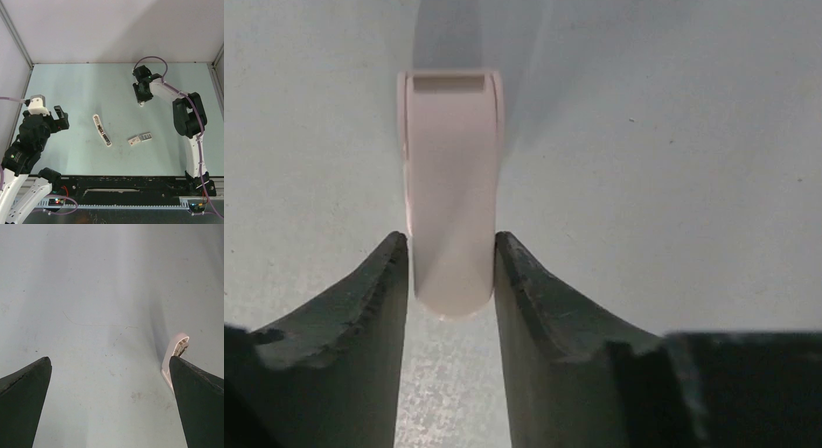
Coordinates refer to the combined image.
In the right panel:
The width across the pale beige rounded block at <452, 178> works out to 0.9 in.
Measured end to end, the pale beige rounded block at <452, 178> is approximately 2.7 in.
